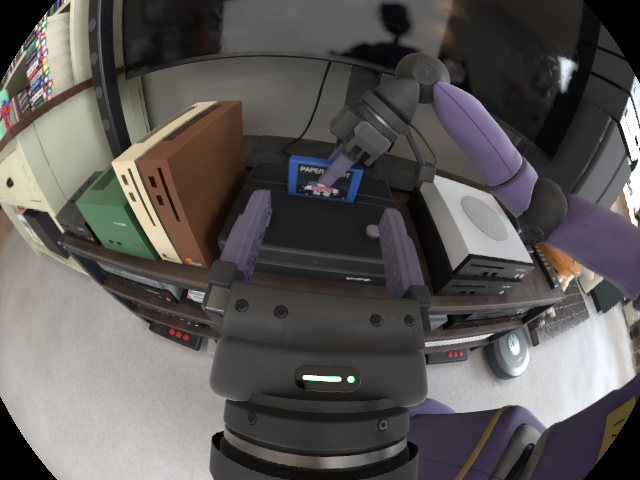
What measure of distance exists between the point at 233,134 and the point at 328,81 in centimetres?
37.5

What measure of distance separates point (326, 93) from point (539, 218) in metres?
0.575

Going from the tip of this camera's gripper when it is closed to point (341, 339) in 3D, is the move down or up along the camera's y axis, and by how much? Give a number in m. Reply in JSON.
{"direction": "down", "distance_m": 0.050}

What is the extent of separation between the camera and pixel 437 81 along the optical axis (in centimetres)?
15.3

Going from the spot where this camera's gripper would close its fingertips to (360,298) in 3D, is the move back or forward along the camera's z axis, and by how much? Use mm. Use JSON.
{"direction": "back", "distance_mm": 57}

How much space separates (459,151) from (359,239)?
0.628 m

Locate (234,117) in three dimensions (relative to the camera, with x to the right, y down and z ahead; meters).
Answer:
(-0.126, -0.181, 0.264)

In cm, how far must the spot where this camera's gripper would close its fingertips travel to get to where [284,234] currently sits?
13.1

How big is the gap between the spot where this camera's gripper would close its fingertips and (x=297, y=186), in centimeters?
18.1

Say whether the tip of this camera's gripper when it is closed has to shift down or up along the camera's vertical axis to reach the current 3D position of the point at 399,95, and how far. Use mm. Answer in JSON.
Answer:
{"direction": "up", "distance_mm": 129}

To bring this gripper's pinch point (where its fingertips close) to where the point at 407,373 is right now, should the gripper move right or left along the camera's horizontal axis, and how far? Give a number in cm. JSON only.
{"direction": "right", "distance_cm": 2.3}

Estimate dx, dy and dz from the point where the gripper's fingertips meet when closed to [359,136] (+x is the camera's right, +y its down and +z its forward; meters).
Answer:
(0.038, -0.093, 0.081)

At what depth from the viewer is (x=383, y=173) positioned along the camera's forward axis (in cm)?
48.0

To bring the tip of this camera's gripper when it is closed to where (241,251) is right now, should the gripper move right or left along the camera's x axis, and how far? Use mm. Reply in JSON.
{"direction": "left", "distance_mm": 39}

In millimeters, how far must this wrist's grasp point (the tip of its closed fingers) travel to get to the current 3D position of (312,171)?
166

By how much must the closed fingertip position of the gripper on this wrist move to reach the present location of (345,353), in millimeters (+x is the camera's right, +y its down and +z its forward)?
(3, 53, -71)

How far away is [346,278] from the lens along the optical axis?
27.6cm

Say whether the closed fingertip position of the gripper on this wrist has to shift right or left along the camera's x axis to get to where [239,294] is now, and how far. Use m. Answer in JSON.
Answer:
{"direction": "left", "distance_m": 0.031}

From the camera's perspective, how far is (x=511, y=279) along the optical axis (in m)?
0.270

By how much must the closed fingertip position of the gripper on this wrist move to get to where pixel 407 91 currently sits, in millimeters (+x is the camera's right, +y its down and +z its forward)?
(84, -132, 40)
